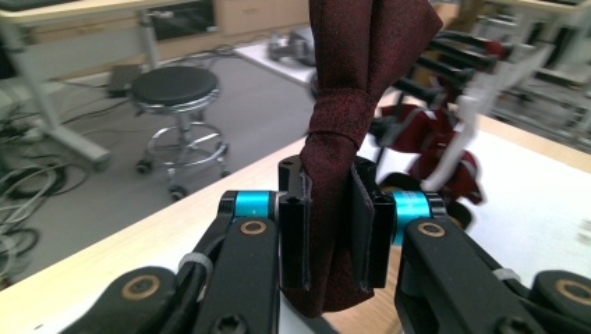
Q: Let me know the depth of the dark maroon necktie at column 342, row 183. Answer in mm.
A: ~82 mm
Q: please estimate depth for pixel column 423, row 215
Answer in mm.
A: ~71 mm
Q: Given 78 mm, is pixel column 156, row 302 nearer the camera than that?
A: Yes
Q: From where this photo was taken, how far away is pixel column 246, row 63, in mm?
A: ~2456 mm
Q: I need the actual distance from pixel column 423, row 215 to the dark maroon necktie at column 342, row 183, not the on-screen one. Answer in mm.
A: ~22 mm
Q: Guess how far pixel column 531, row 88 is from the lens. Answer in mm.
A: ~2353 mm
Q: How far apart are pixel column 427, row 178 and pixel column 466, row 162 in real space, point to point, in mm?
A: ~40 mm
